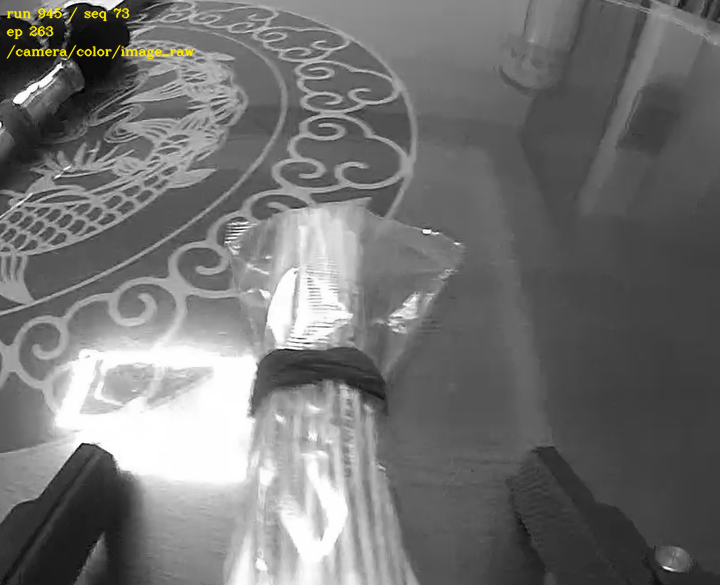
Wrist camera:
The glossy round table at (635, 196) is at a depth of 0.183 m.
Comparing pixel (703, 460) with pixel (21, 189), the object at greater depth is pixel (21, 189).
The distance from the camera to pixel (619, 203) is 0.179 m.
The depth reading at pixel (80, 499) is 0.080 m.
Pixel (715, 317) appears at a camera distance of 0.147 m.
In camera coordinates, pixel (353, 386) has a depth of 0.095 m.
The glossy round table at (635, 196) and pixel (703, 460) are 0.110 m apart.
